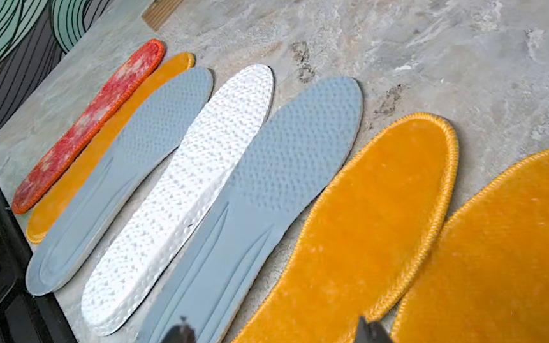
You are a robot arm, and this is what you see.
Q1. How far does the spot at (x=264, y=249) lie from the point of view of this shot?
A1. 28.3 cm

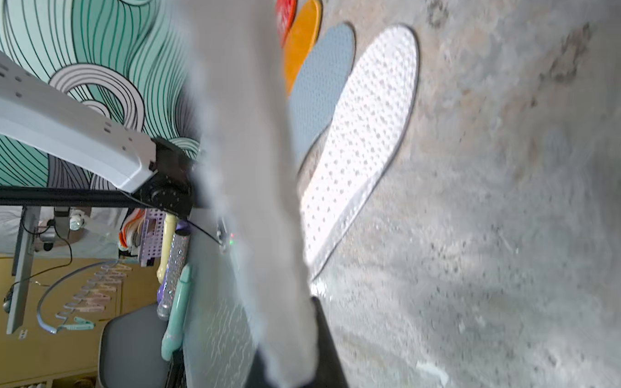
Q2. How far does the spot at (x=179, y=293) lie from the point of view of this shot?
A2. 75.1 cm

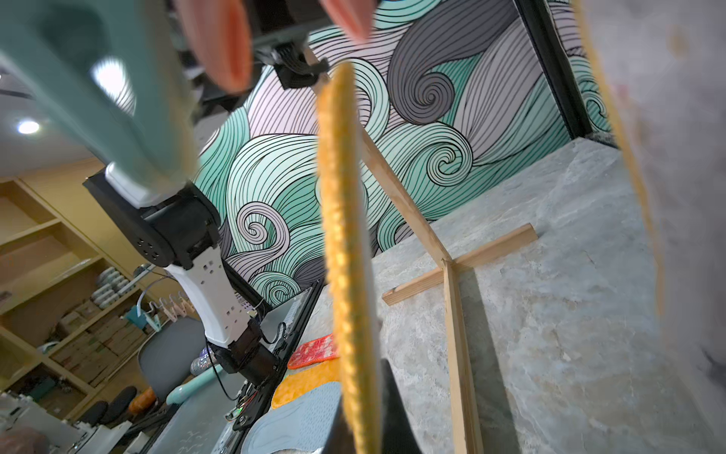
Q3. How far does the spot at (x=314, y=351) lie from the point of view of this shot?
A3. 52.7 cm

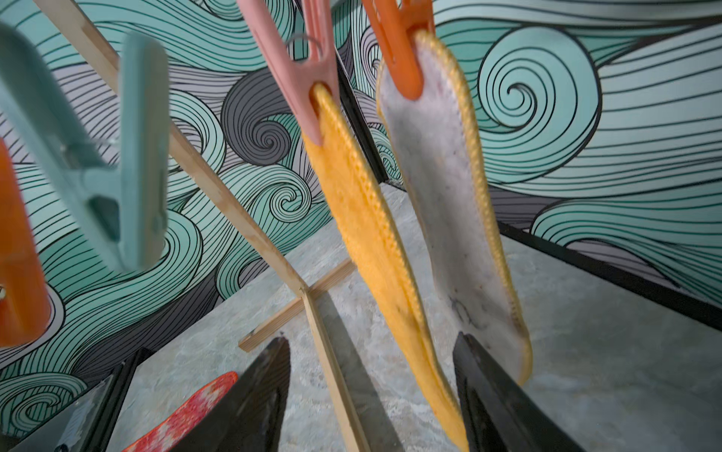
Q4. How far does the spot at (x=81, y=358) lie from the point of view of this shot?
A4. 58.2 cm

